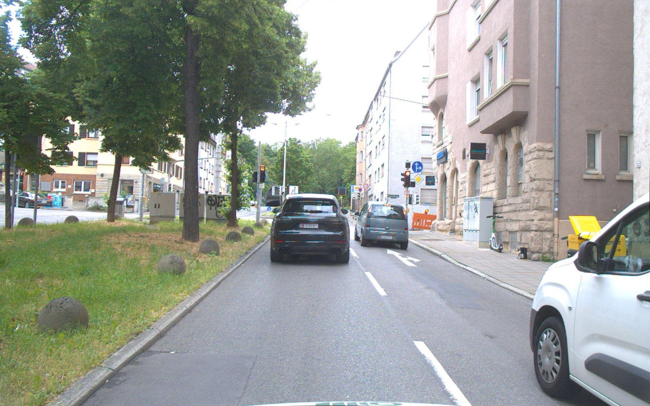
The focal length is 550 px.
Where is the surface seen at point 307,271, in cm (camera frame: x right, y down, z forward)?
(-50, 147, 1173)

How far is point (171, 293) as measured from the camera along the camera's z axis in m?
7.91

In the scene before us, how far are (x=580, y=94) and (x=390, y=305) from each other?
11684 mm

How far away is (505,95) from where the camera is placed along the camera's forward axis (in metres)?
18.1

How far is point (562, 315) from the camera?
4.67 m

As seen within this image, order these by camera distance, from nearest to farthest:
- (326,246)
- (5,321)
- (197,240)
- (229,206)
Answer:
(5,321) < (326,246) < (197,240) < (229,206)

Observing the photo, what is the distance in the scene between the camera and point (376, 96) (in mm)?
62385

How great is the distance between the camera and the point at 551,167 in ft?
54.0

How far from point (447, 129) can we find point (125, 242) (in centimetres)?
1903

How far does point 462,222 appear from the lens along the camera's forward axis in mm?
24595

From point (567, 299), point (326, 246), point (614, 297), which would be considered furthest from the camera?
point (326, 246)

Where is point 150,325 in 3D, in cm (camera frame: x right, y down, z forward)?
(-203, 136, 619)

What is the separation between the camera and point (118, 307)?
6634 millimetres

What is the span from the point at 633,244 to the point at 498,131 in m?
17.1

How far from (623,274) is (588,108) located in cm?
1437

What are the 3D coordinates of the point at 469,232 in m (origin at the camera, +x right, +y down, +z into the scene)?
(5.42, 1.22, 21.27)

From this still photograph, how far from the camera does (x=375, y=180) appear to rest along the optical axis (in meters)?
62.2

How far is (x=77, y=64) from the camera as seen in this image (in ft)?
51.2

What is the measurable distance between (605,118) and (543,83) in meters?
2.11

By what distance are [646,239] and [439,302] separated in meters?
5.23

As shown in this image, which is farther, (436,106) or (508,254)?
(436,106)

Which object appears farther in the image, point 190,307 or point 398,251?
point 398,251

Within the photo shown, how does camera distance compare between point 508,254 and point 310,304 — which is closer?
point 310,304
